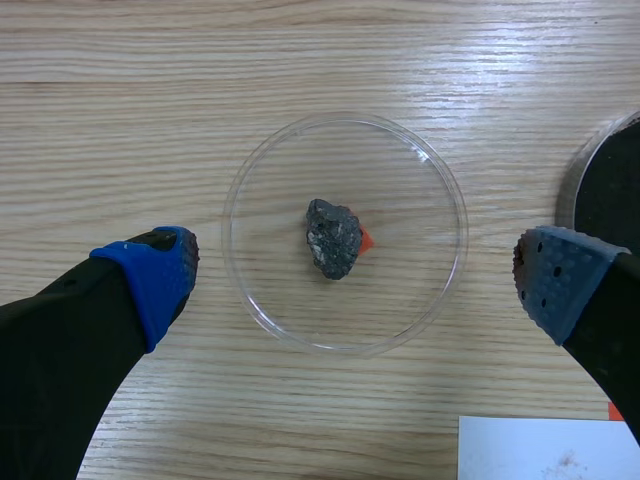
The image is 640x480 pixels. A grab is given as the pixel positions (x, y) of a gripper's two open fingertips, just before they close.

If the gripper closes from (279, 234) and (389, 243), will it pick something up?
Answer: Yes

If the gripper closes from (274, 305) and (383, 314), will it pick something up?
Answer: No

